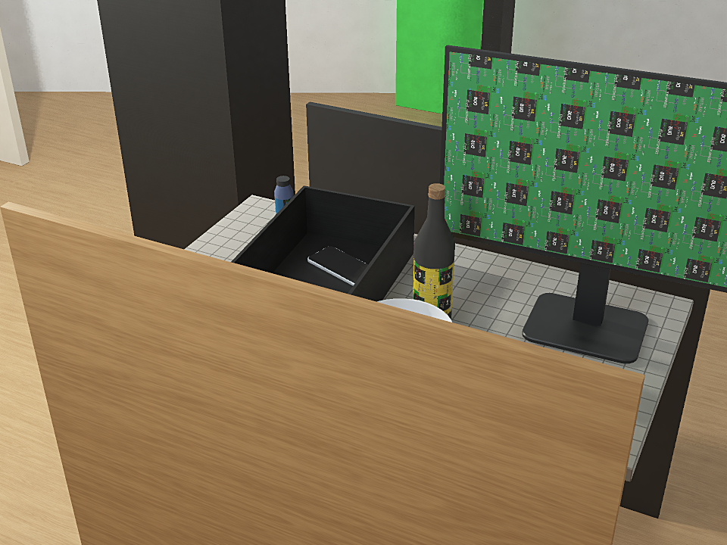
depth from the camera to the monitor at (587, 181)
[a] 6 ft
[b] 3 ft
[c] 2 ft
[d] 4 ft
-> a
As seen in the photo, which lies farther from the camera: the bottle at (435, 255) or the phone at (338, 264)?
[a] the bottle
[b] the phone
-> b
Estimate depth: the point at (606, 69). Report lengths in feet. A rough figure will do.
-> 5 ft
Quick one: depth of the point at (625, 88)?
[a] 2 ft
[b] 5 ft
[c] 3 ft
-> b
